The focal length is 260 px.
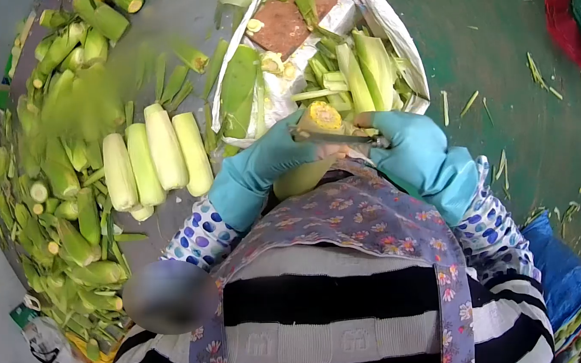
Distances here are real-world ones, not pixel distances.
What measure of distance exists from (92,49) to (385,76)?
2.634ft

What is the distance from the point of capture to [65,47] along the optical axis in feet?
1.55

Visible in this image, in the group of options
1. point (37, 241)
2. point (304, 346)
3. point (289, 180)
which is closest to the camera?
point (304, 346)

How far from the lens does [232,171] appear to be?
0.36m

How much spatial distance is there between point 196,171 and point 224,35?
1.045 ft

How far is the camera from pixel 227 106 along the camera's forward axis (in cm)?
49.3

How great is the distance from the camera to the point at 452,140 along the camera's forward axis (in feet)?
4.37

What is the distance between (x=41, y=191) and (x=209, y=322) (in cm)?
87.6

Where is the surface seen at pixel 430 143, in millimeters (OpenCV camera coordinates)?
(169, -42, 283)

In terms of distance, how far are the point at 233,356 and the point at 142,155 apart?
0.49 metres

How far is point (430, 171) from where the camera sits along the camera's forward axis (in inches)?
11.23

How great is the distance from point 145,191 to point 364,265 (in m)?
0.50

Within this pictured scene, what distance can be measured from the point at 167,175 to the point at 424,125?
1.515ft

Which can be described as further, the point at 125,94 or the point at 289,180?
the point at 125,94

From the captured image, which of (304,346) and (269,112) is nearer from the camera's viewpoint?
(304,346)

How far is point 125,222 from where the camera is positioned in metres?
0.67

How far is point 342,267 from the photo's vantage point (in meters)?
0.18

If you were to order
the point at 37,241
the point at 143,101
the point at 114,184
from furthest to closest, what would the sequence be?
the point at 37,241
the point at 143,101
the point at 114,184

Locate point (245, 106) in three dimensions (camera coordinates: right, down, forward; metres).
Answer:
(-0.089, -0.150, 0.507)

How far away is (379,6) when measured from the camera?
1.514ft

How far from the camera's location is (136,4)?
50.6 cm

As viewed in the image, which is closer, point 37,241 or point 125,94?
point 125,94

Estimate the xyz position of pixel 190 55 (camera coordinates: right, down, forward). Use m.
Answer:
(-0.231, -0.290, 0.529)
